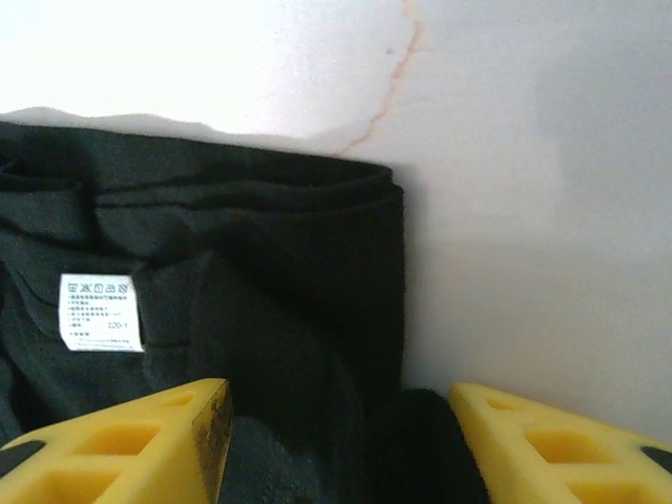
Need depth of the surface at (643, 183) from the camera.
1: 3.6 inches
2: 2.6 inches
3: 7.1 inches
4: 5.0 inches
2
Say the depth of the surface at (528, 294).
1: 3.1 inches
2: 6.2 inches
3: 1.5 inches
1
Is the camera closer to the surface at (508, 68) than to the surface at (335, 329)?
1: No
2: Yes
2
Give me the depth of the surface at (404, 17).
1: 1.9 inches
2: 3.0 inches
2
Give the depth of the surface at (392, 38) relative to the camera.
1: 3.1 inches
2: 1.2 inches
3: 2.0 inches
1
